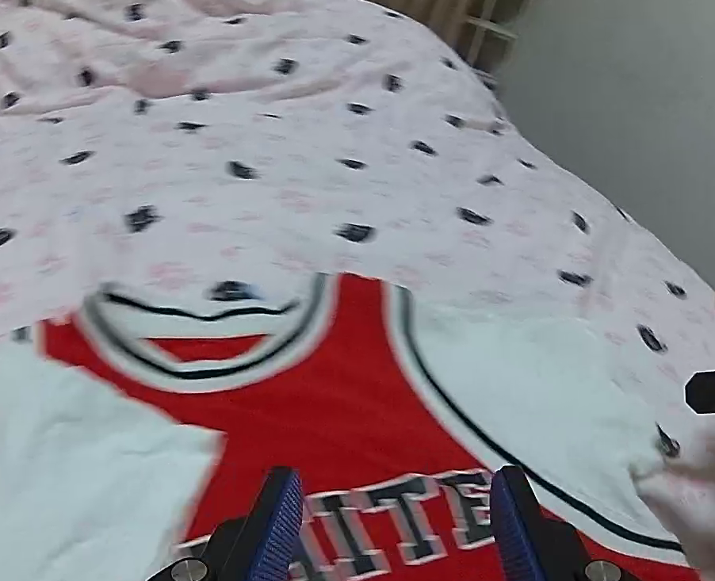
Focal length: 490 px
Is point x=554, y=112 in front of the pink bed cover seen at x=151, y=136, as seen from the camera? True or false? false
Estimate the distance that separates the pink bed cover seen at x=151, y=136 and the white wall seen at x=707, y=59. roughly 152.2 centimeters
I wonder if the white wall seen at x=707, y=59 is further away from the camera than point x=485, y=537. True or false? true
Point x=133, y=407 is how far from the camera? roughly 19.1 centimeters
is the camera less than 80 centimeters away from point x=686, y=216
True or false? false
